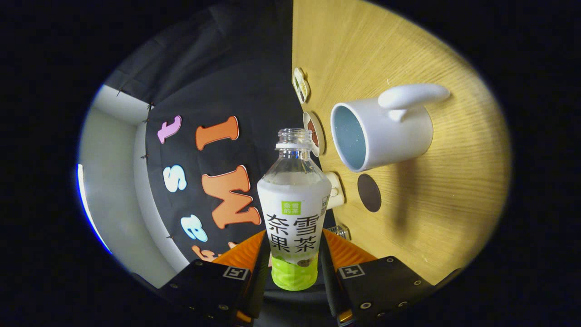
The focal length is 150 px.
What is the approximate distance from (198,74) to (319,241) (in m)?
1.378

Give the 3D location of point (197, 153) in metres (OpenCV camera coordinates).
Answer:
(-0.586, -0.107, 0.751)

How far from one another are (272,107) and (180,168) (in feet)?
2.380

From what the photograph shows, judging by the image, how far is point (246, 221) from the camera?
2.415 feet

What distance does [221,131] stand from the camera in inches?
29.24

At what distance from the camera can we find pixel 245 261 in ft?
0.265

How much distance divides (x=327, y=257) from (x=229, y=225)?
0.826 meters

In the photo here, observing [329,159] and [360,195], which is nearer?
[360,195]

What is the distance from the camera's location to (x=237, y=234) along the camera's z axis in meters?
0.742

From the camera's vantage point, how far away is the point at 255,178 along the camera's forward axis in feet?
2.399

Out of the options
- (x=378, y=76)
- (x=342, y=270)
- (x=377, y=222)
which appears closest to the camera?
(x=342, y=270)

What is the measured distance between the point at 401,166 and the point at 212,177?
2.761 feet

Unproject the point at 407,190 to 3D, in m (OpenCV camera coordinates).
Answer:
(0.144, 0.031, 0.148)

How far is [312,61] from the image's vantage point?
1.001ft

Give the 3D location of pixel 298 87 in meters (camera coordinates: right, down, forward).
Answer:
(0.015, -0.358, 0.492)

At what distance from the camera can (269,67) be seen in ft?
2.412

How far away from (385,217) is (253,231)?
71.8cm

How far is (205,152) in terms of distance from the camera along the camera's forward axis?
2.451ft

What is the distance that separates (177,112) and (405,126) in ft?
4.089

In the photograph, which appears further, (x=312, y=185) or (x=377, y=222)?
(x=377, y=222)

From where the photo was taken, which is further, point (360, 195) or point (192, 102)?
point (192, 102)

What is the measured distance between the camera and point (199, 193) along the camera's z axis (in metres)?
0.752

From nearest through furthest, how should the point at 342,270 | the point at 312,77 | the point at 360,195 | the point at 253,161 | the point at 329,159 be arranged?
the point at 342,270 < the point at 360,195 < the point at 312,77 < the point at 329,159 < the point at 253,161
